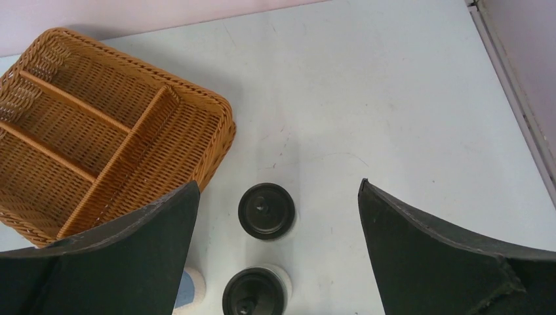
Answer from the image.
**Question:** Does the brown wicker divided tray at (74,164) sit on the left-hand side of the gripper in this picture?
**Answer:** yep

**Question:** What is the depth gap between the gripper fingertips and the brown wicker divided tray at (74,164), along the approach direction only? Round it. Reply in plain English.
**Answer:** About 0.17 m along the axis.

